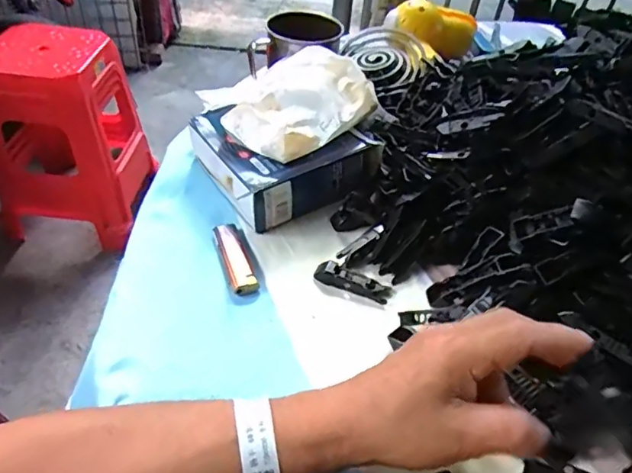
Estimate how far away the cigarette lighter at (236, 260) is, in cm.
45.9
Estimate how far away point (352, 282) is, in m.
0.442
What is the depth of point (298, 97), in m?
0.488
